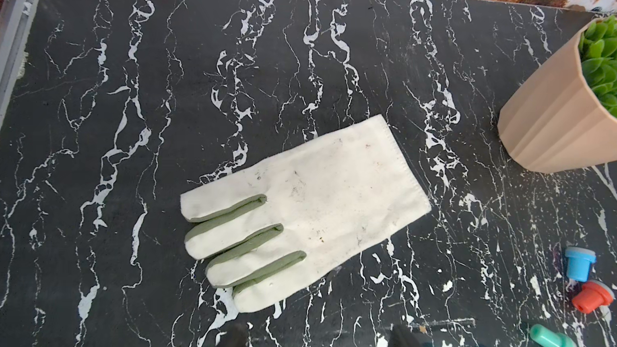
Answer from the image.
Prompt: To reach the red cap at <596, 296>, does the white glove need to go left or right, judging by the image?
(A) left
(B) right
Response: B

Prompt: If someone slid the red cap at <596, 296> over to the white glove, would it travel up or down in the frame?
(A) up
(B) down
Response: A

